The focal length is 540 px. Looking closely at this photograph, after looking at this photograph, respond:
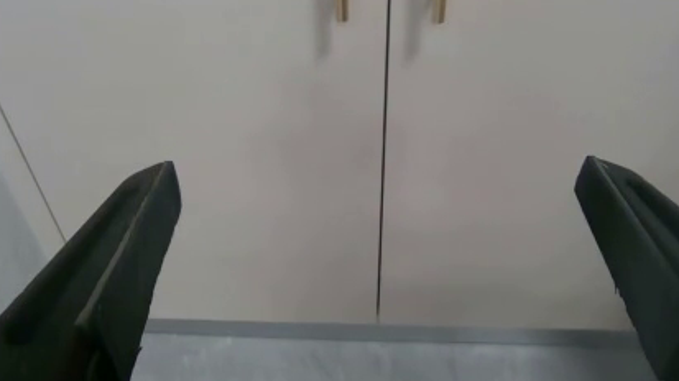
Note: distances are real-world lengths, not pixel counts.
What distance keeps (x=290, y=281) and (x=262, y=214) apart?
124mm

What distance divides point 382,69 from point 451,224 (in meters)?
0.217

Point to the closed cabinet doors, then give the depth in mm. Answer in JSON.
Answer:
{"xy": [229, 114], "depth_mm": 553}

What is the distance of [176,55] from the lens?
1.684 feet

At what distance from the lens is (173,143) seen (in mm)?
579

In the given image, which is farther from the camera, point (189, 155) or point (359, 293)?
point (359, 293)

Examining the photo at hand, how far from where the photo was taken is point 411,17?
481 mm

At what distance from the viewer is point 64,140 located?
0.581 meters

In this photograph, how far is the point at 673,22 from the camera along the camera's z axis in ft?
1.548

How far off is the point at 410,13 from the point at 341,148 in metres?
0.159

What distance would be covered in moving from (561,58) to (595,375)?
1.797 ft

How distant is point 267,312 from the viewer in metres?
0.761

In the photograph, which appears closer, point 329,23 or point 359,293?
point 329,23

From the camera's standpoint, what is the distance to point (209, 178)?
23.91 inches

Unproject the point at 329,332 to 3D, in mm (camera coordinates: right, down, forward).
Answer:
(-17, 227, 858)

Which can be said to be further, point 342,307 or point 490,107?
point 342,307

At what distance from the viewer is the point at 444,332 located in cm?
84.2

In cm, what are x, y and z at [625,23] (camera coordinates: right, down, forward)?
(25.0, -14.6, 47.5)
